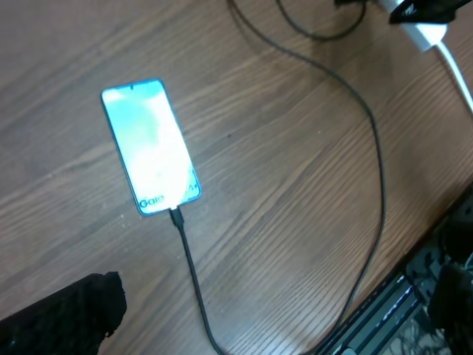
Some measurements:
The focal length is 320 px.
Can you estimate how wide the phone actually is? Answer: approximately 0.074 meters
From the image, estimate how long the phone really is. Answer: approximately 0.158 meters
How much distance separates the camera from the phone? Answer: approximately 0.384 meters
